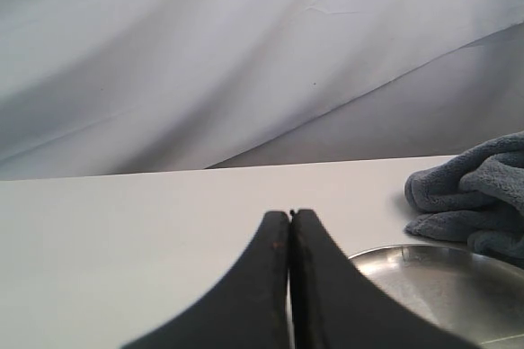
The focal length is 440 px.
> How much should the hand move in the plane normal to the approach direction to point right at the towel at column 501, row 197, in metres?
It's 0.149 metres right and 0.073 metres down in the gripper's frame.
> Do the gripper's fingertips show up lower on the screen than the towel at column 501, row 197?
Yes.
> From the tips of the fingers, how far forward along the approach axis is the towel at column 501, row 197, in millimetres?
Roughly 176 millimetres.
